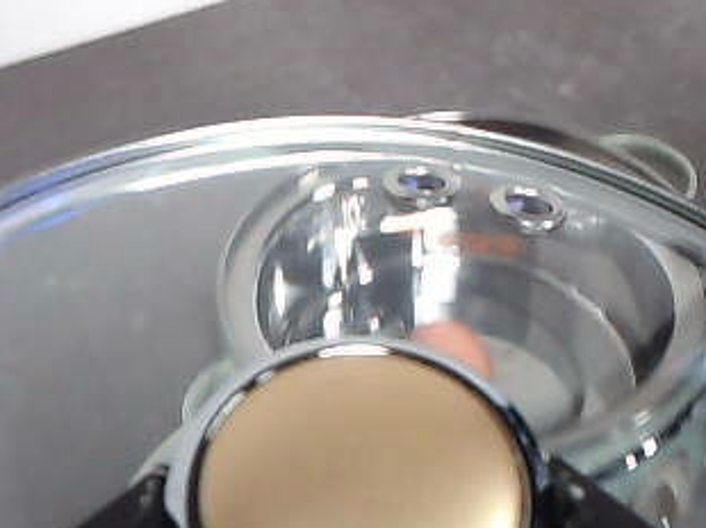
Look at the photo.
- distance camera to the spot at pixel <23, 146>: 80 cm.
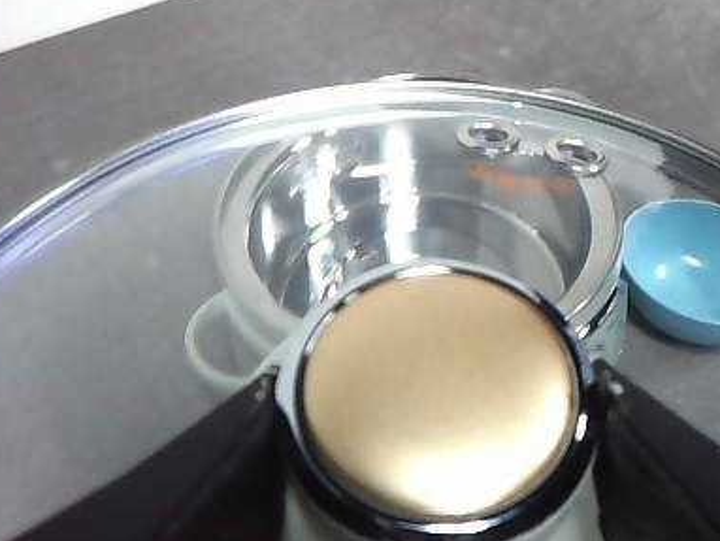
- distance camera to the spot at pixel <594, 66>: 78 cm.
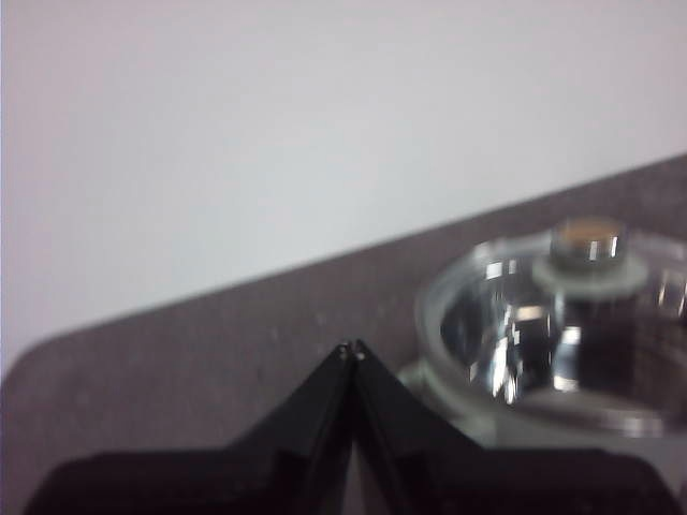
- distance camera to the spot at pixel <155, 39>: 66 cm.
